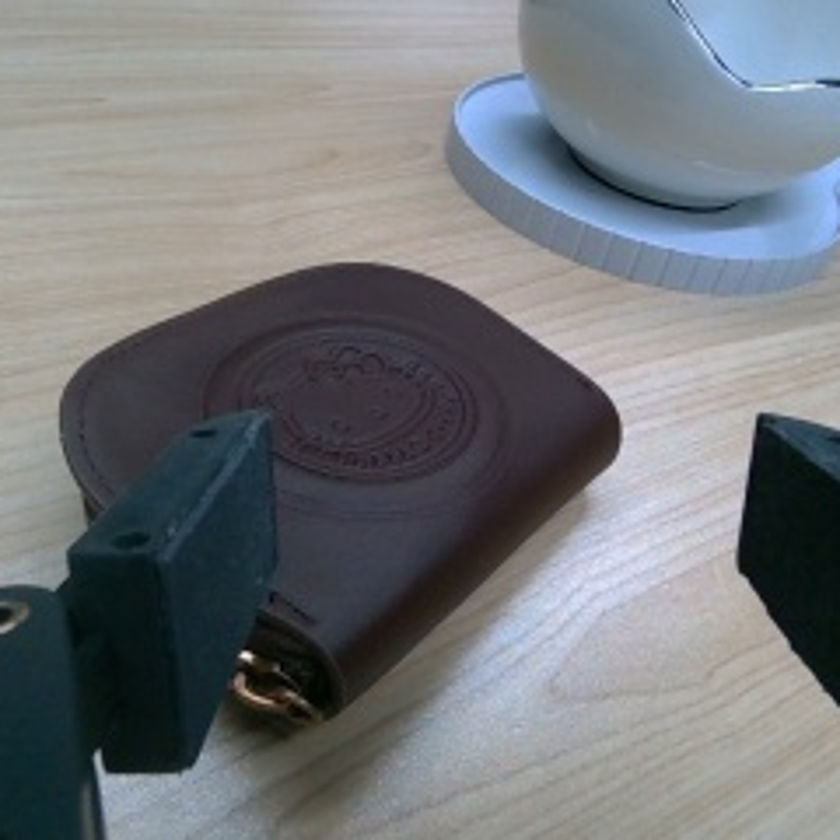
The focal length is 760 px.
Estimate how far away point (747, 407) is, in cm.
22.8
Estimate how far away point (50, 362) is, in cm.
19.2
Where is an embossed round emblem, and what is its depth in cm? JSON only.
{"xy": [369, 400], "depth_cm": 15.9}
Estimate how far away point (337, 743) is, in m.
0.14
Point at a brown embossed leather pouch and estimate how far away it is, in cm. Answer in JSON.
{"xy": [446, 428], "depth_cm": 15.7}
